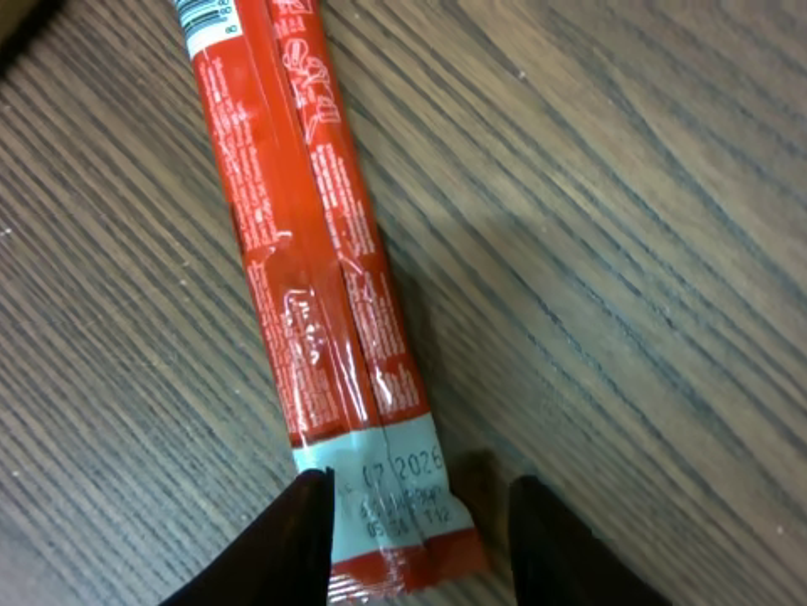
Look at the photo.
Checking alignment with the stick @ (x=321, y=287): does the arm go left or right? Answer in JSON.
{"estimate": "left"}
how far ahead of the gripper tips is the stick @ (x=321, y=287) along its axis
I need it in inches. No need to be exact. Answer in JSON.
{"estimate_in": 1}
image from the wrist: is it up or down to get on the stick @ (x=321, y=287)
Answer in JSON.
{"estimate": "up"}
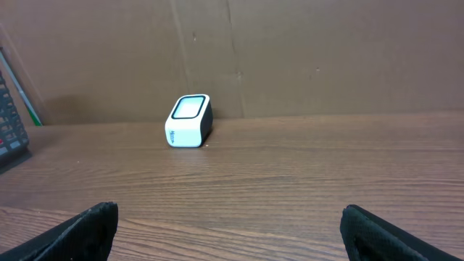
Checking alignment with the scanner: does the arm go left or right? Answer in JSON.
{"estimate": "left"}
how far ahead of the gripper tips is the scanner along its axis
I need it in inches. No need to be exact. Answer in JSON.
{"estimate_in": 16}
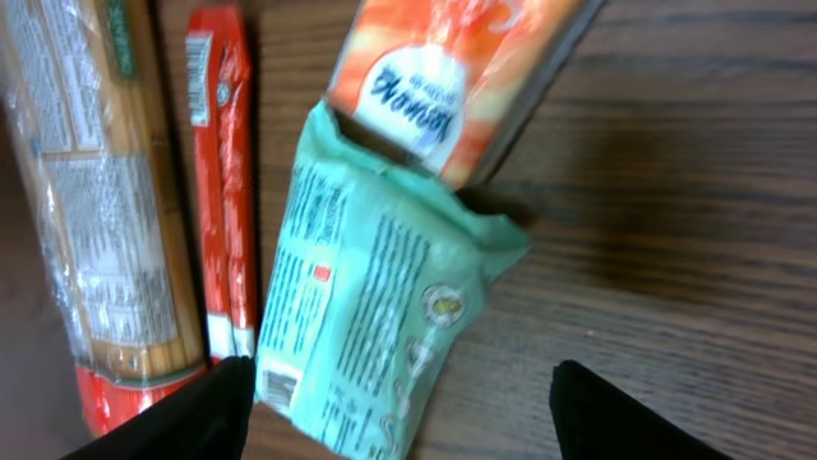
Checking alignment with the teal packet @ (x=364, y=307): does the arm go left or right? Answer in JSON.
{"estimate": "left"}
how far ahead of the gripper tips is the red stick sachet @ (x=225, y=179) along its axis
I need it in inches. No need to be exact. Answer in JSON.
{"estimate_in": 3}
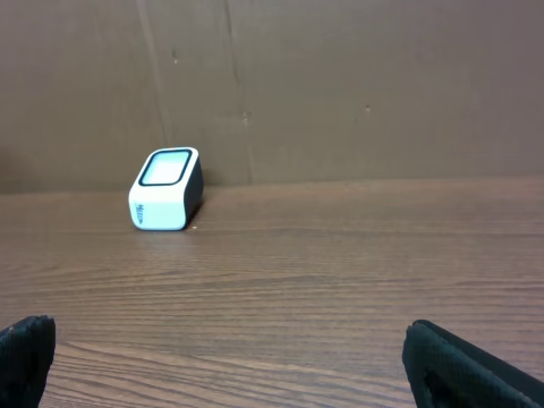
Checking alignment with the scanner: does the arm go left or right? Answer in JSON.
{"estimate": "left"}
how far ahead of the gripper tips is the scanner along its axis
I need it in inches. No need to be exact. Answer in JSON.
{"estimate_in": 16}
